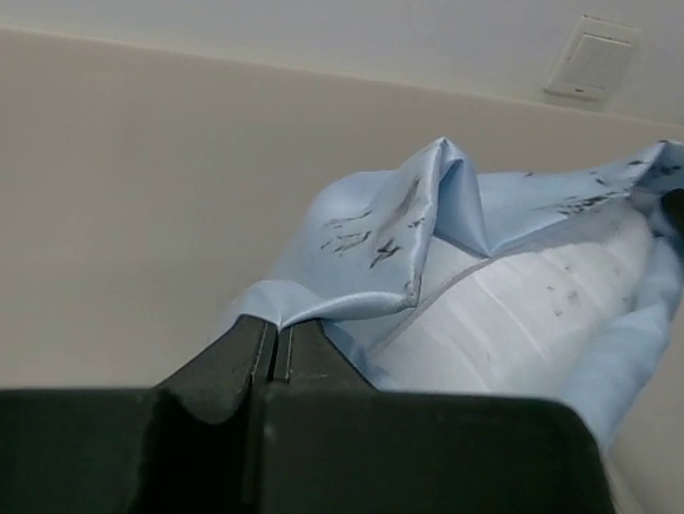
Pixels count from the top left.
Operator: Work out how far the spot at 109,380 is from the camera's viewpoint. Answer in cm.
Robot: 70.4
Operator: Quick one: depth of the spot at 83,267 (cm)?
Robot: 57.8
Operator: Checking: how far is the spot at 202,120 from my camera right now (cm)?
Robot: 50.3
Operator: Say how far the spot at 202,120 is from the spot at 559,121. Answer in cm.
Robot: 40.4
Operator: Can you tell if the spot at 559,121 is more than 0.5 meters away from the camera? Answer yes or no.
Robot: Yes.
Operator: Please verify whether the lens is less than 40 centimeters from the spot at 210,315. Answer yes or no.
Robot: No.
